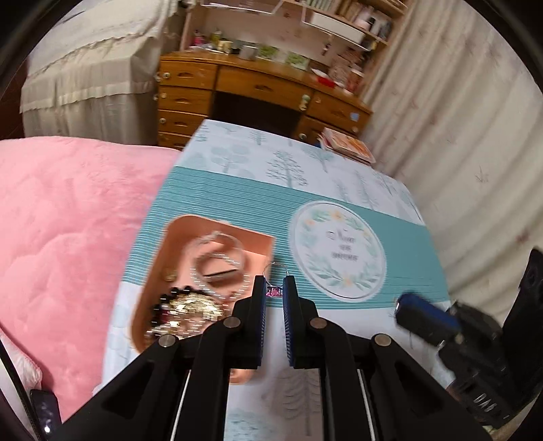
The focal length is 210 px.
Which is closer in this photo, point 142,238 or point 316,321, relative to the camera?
point 316,321

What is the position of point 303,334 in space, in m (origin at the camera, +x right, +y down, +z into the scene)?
(0.013, 0.042, 0.076)

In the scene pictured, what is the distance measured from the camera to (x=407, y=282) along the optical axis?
0.349 meters

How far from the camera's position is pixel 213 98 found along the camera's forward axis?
0.921 meters

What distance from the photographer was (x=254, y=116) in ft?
3.393

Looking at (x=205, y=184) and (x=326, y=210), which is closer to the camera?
(x=205, y=184)

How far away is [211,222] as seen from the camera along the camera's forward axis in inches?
9.73

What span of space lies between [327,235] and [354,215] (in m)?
0.102

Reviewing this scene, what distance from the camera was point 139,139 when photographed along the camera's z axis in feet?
3.312

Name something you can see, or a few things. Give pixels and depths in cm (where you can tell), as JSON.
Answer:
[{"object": "earring", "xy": [273, 291]}, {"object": "peach tray", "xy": [217, 226], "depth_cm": 25.2}, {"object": "tablecloth", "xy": [339, 170], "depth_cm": 50.1}]

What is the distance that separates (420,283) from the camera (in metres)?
0.359

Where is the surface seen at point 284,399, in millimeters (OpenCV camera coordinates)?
(17, 200, 187)

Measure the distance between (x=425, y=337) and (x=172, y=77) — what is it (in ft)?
4.170

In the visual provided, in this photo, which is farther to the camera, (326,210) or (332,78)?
(332,78)

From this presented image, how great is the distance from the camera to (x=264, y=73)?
2.658ft

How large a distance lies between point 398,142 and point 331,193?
26.35 inches

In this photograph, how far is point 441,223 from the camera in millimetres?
504

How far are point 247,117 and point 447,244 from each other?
111.8 cm
